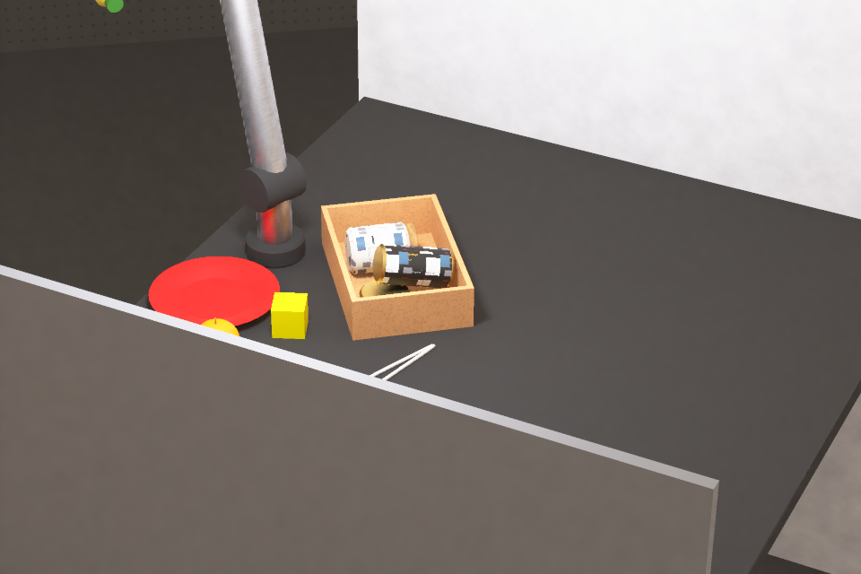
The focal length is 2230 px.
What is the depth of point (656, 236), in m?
3.879
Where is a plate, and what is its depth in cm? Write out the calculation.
Position in the image: (214, 290)
Opposite edges: (150, 288), (279, 292)
Apparent size = √((279 - 150)² + (292 - 288)²) = 129 px
Physical size ≈ 21.5 cm
Distance = focal length × physical size / apparent size = 2230 × 21.5 / 129 = 371.7 cm
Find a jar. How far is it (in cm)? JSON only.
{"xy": [371, 239], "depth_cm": 372.7}
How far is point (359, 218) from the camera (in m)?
3.833
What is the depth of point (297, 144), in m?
5.754
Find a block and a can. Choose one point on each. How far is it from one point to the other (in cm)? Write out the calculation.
Block: pixel (289, 316), depth ≈ 359.1 cm
Can: pixel (413, 265), depth ≈ 363.7 cm
Offset in the image plane ≈ 21.4 cm
Depth offset = 363.7 - 359.1 = 4.6 cm
Distance = √(offset in the image plane² + depth offset²) = √(21.4² + 4.6²) = 21.9 cm
